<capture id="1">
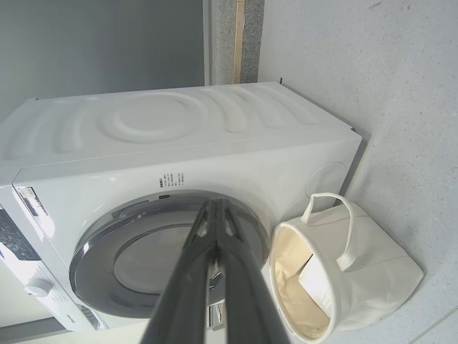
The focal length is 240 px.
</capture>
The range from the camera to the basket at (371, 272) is 45.0 centimeters.
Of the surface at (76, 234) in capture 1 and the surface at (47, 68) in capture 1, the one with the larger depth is the surface at (47, 68) in capture 1.
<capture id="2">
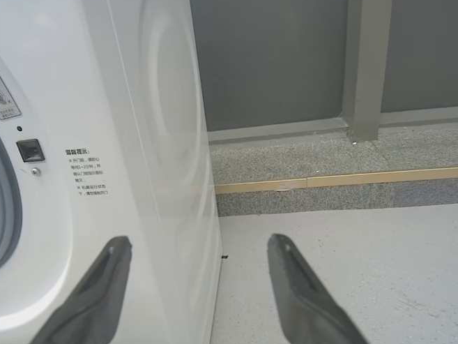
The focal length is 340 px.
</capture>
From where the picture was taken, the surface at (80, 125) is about 28.9 centimeters away.
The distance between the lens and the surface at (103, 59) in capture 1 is 104.8 centimeters.
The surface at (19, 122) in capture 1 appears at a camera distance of 53.7 centimeters.
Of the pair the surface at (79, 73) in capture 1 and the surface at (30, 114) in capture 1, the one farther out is the surface at (79, 73) in capture 1.
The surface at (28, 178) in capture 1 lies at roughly 37.5 centimeters from the camera.
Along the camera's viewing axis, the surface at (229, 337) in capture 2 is 66.0 centimeters out.
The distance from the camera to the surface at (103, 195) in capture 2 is 31.8 centimeters.
